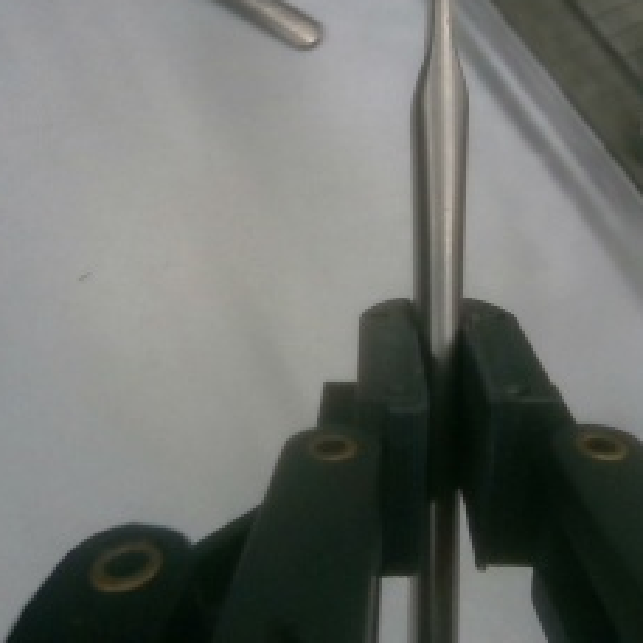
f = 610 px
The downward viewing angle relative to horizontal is 73°.
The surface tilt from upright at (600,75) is 0°.
